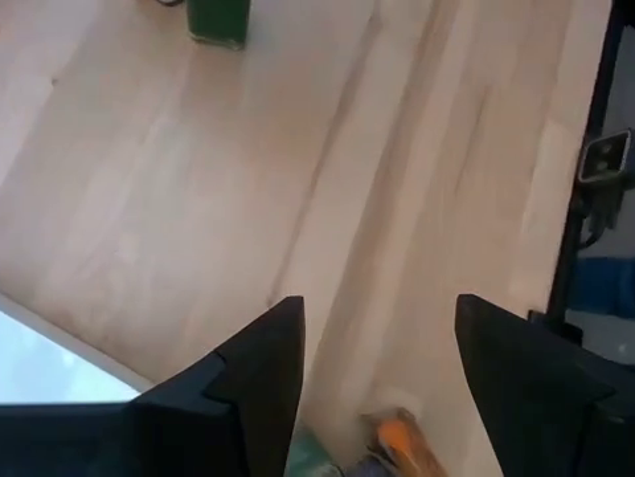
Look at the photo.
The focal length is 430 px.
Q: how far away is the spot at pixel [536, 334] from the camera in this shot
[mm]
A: 78 mm
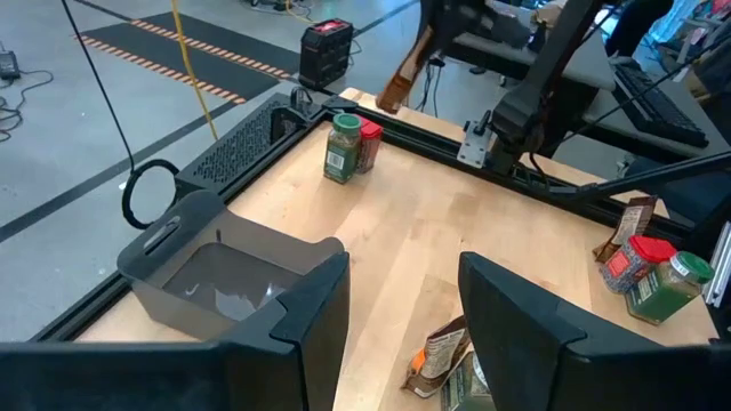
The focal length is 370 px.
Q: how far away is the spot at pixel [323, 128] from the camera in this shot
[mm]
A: 740 mm
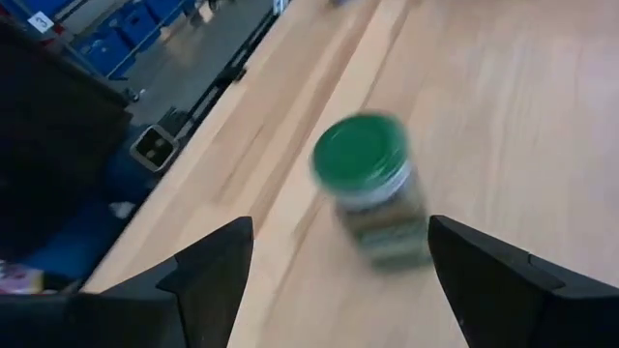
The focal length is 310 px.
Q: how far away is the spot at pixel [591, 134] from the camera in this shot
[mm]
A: 205 mm
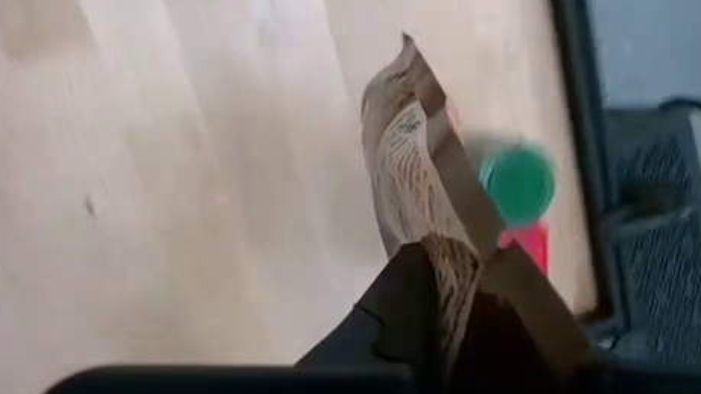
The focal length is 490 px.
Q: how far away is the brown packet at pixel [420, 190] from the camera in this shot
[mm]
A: 108 mm
